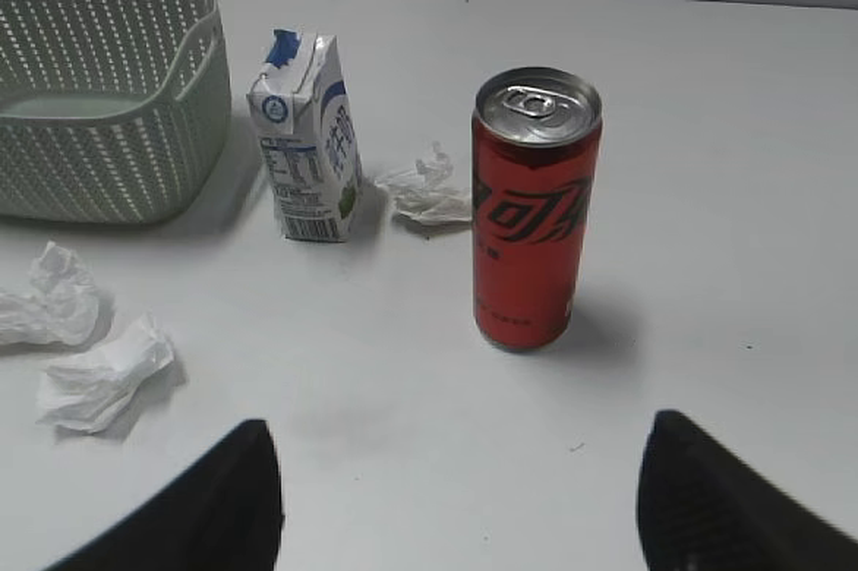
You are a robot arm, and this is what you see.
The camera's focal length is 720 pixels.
> gripper to the cola at (530, 213): go left or go right? Return JSON.
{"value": "right"}
> Along the line the hand is pointing, how far ahead of the fingertips does the cola at (530, 213) lie (metres)? Return JSON.
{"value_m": 0.210}
